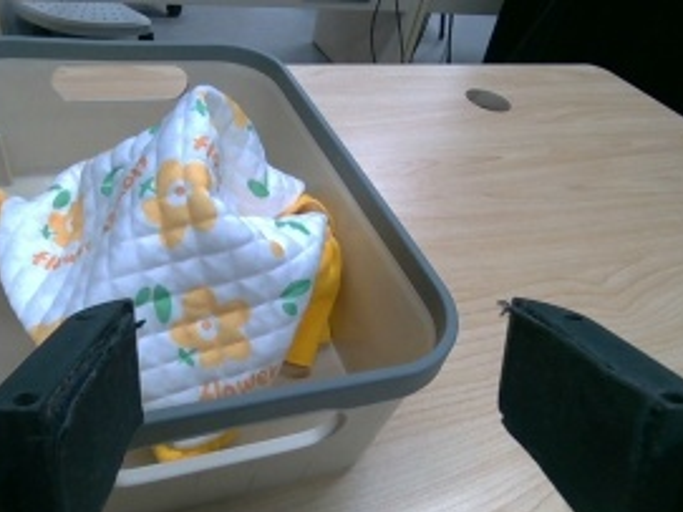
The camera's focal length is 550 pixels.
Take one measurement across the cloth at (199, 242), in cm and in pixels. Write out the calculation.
Real span ≈ 13.2 cm
Edges: (3, 288), (325, 214)
Apparent span = √((325 − 3)² + (288 − 214)²) = 330 px
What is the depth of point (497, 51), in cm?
138.8
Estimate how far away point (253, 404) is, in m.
0.17
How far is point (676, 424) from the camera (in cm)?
6.6
